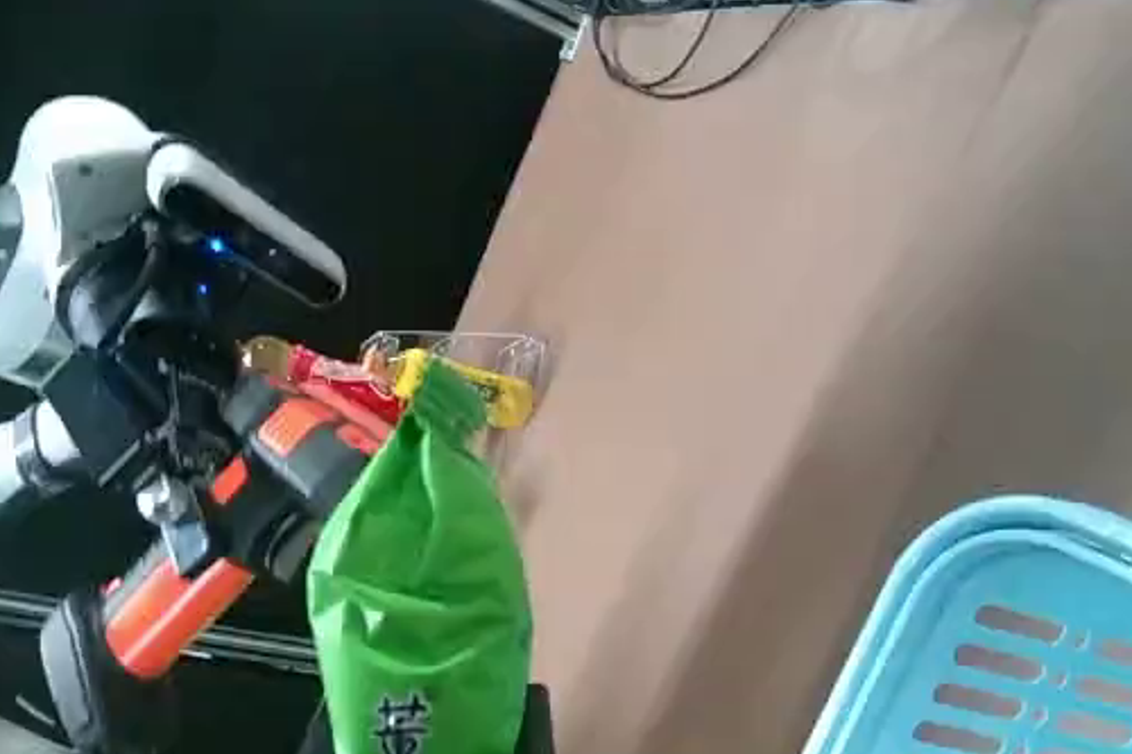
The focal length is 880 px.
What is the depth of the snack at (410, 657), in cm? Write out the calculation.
Actual span ~ 2.9 cm
Edge pixels: (320, 657), (528, 657)
Span in the image = 528 - 320 = 208 px
Distance = focal length * actual span / span in the image = 880 * 2.9 / 208 = 12.3 cm
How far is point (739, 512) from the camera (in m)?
0.728
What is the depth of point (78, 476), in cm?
46.1
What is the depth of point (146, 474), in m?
0.384
